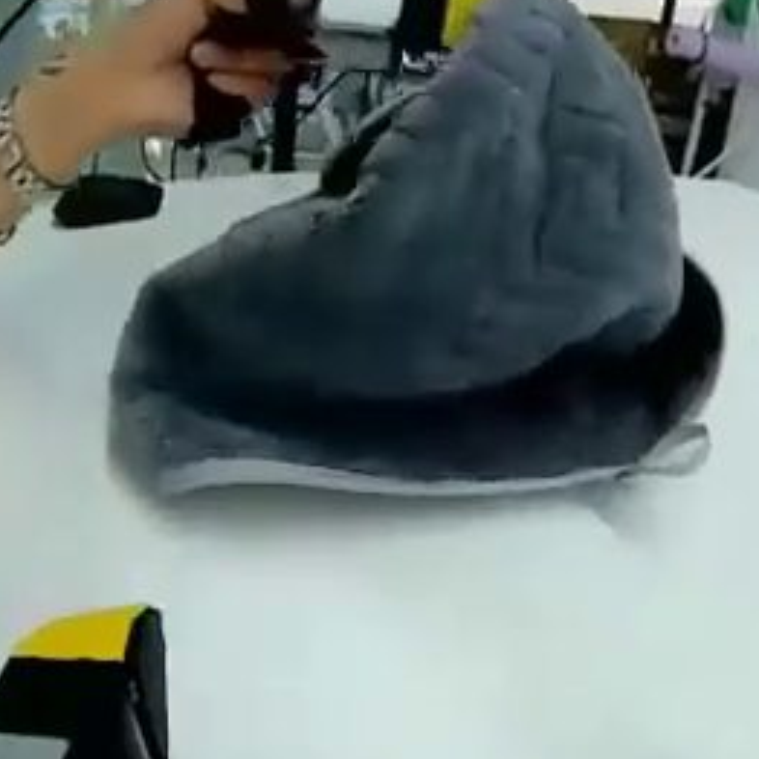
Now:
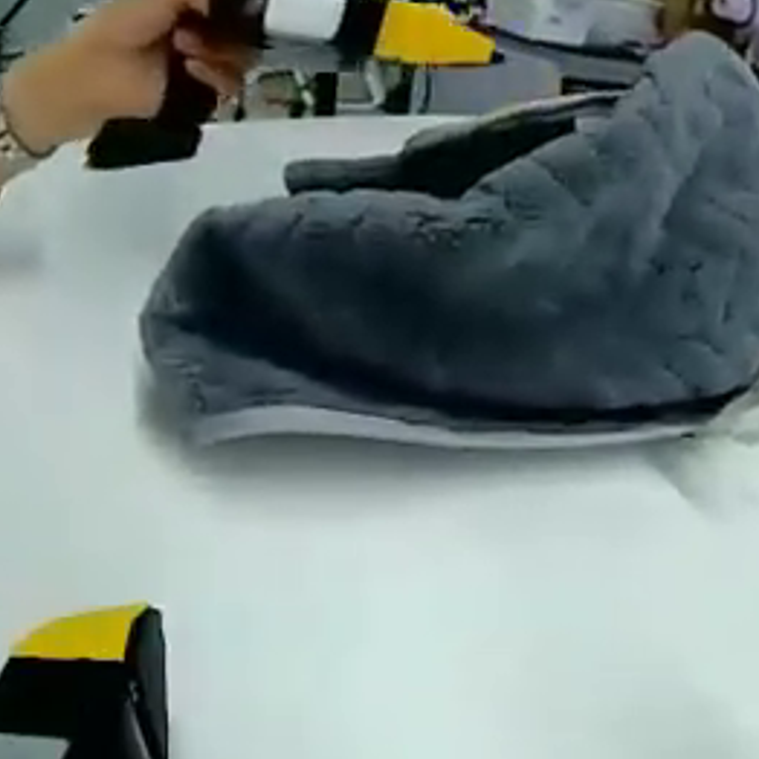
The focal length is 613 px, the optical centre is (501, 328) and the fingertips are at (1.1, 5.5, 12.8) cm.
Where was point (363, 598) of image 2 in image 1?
[322, 634]
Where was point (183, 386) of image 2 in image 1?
[149, 440]
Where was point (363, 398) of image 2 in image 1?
[313, 449]
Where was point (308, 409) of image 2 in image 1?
[265, 462]
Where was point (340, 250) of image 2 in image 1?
[262, 272]
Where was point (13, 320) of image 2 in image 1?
out of view
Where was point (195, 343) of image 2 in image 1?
[159, 400]
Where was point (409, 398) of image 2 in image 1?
[354, 446]
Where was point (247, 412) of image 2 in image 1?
[209, 464]
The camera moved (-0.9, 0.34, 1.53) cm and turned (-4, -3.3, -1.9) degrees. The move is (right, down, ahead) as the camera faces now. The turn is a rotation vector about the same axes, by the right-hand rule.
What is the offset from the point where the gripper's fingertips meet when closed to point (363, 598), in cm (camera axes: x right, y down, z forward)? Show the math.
In image 1: (322, 634)
Lens distortion: too large to triangulate
Depth ≈ 15.0 cm
Right of the camera ≈ -3.7 cm
Down from the camera ≈ 7.2 cm
From the fingertips = (right, down, depth) - fingertips = (-3.7, 7.2, 15.0) - (1.1, 5.5, 12.8) = (-4.8, 1.7, 2.2) cm
Between the fingers? no
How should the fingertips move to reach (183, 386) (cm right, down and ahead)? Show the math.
In image 1: (149, 440)
Lens distortion: too large to triangulate
Depth ≈ 16.6 cm
Right of the camera ≈ -9.5 cm
Down from the camera ≈ 1.7 cm
From the fingertips = (right, down, depth) - fingertips = (-9.5, 1.7, 16.6) - (1.1, 5.5, 12.8) = (-10.6, -3.8, 3.8) cm
Between the fingers? no
